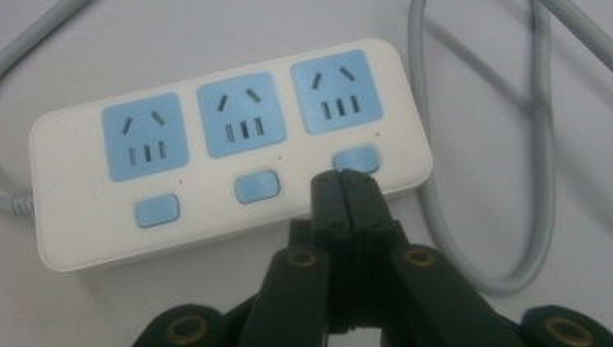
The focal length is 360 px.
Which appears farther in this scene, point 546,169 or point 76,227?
point 546,169

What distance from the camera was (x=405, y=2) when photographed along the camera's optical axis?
0.199m

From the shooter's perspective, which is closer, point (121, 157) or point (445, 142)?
point (121, 157)

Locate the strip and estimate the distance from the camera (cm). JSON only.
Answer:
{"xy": [108, 242], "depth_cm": 14.5}

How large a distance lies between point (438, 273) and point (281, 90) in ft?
0.365

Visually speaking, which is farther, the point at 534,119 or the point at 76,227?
the point at 534,119

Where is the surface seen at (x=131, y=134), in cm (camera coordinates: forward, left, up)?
(15.4, 7.5, 1.7)

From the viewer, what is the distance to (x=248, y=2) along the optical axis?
0.200m

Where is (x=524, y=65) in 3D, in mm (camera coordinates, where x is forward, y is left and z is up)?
(190, -116, 58)

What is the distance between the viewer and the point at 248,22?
0.649ft

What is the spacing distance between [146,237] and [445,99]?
6.17 inches

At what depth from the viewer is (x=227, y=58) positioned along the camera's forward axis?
193 mm

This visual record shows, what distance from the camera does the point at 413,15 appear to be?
0.189 meters

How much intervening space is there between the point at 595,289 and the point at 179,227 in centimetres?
19.0

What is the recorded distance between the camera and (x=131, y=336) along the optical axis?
0.164 metres

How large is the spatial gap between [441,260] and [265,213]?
87 millimetres

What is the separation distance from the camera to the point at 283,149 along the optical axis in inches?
5.96

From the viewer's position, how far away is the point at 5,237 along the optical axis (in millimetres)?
174
